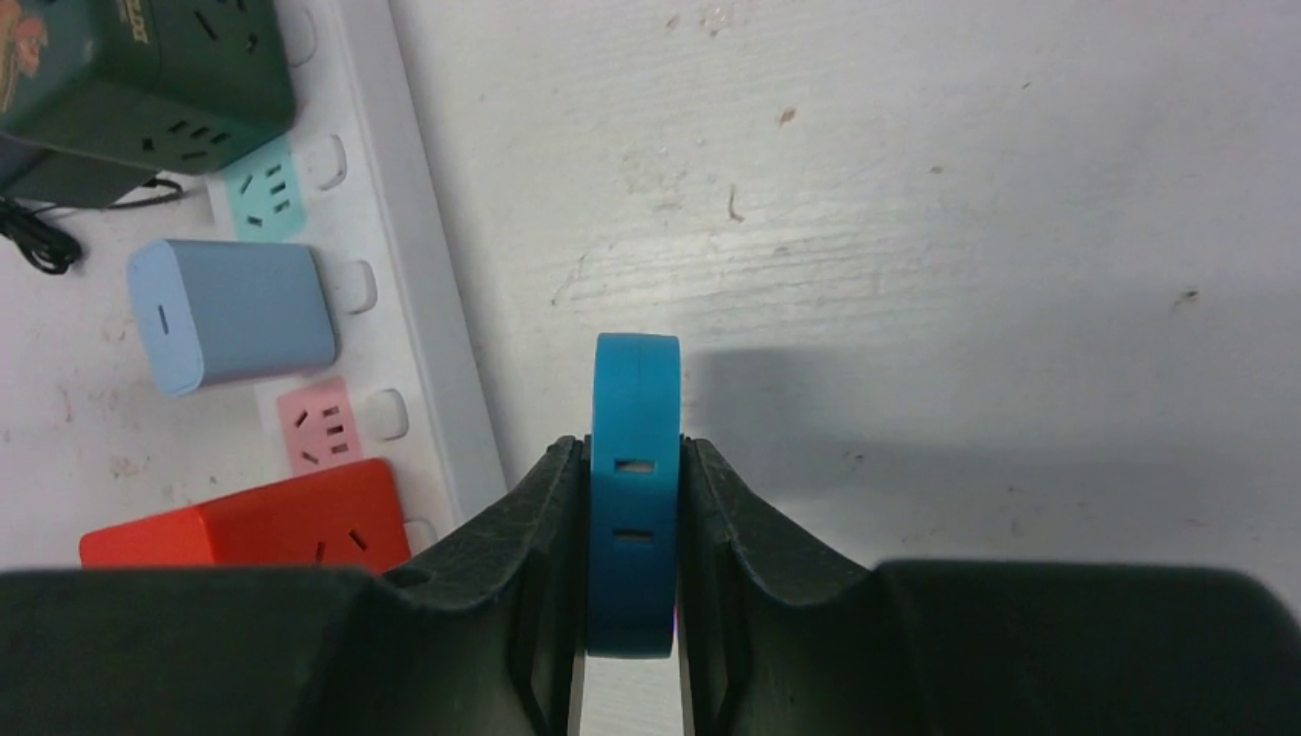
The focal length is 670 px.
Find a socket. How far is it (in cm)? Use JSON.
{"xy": [318, 422], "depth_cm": 22.3}
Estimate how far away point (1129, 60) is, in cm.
15.3
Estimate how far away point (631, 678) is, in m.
0.217
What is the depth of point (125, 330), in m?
0.310
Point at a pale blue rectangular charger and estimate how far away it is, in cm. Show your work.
Pixel: (227, 298)
Edges: (218, 242), (245, 379)
Apparent size = sqrt((245 - 218)^2 + (379 - 242)^2) = 140 px
Real size: about 4.0 cm
Depth = focal length * real size / apparent size = 670 * 4.0 / 140 = 19.1 cm
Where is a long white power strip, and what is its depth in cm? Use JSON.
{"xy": [359, 184], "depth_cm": 20.8}
